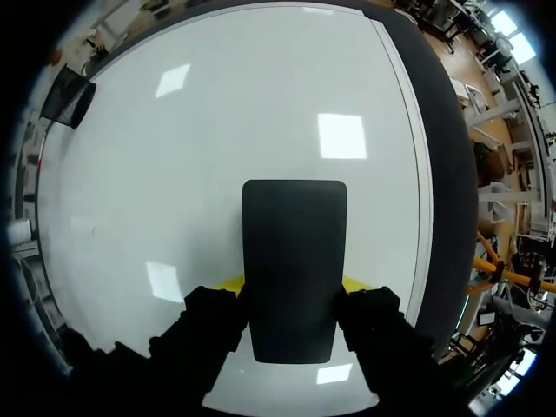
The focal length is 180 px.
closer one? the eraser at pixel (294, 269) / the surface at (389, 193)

The eraser at pixel (294, 269) is nearer.

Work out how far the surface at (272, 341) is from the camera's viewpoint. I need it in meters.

It's about 0.079 meters away.

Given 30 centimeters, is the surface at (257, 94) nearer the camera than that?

yes

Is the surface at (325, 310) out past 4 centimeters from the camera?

yes

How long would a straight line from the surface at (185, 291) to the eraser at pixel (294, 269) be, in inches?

roughly 3.9 inches

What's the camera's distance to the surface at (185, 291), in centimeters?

I'd estimate 11.7 centimeters.

